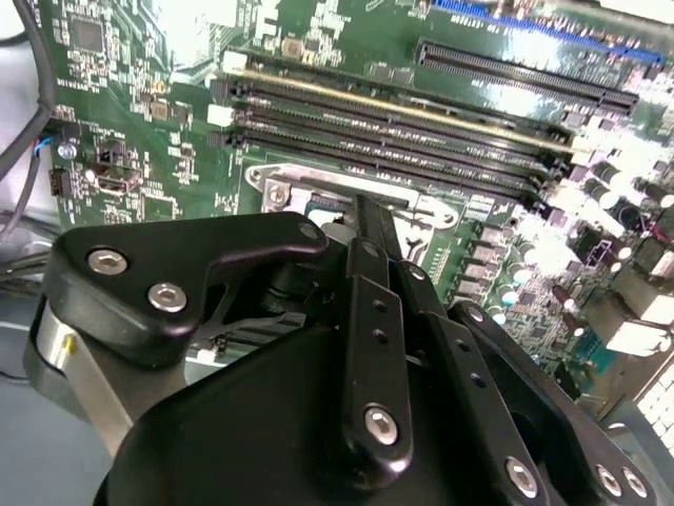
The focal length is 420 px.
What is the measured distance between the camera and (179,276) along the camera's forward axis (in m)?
0.080

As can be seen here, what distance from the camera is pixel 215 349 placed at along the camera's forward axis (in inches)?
9.29

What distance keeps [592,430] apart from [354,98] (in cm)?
13.9

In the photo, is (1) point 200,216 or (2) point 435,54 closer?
(2) point 435,54

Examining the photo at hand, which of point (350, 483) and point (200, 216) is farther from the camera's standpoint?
point (200, 216)

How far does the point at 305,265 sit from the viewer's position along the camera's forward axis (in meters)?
0.115

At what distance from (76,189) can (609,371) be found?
29.9cm

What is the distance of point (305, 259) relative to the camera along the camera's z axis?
11.5 cm

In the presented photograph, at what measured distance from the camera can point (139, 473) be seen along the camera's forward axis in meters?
0.052

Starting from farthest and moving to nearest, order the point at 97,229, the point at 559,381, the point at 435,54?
the point at 559,381
the point at 435,54
the point at 97,229

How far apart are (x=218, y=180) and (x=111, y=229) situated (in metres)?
0.121

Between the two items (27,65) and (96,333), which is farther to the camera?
(27,65)

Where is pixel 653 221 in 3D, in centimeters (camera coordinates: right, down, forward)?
(14.0, -1.2, 18.2)

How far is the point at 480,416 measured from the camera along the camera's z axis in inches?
2.97

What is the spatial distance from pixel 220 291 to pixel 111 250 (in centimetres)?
2.7

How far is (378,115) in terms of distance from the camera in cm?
17.8

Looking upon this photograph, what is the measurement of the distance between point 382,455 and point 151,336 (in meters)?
0.041

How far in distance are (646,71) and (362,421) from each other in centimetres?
18.9

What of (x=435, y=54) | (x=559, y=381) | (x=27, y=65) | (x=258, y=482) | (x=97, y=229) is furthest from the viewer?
(x=559, y=381)

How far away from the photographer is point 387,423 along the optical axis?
0.215 ft

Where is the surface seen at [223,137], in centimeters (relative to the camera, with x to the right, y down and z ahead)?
(-4.6, -4.6, 17.0)

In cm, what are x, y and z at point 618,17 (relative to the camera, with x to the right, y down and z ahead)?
(6.9, -5.6, 10.0)

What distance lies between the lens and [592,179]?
0.632ft
